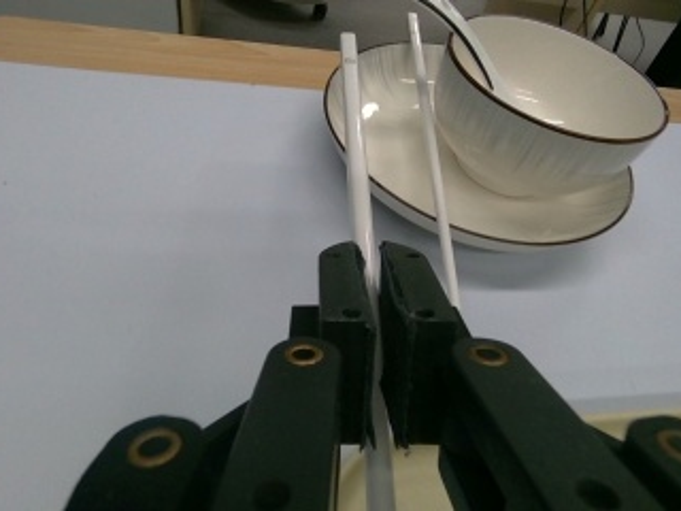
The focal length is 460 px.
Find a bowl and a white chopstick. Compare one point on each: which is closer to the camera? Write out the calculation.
Bowl: at (541, 143), depth ~ 20.4 cm
White chopstick: at (379, 463), depth ~ 9.0 cm
Compare the depths: 9.0 < 20.4
Closer: white chopstick
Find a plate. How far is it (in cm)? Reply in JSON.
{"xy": [499, 222], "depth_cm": 25.1}
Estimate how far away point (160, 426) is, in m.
0.060
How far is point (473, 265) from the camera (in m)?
0.238
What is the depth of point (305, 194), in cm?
25.0
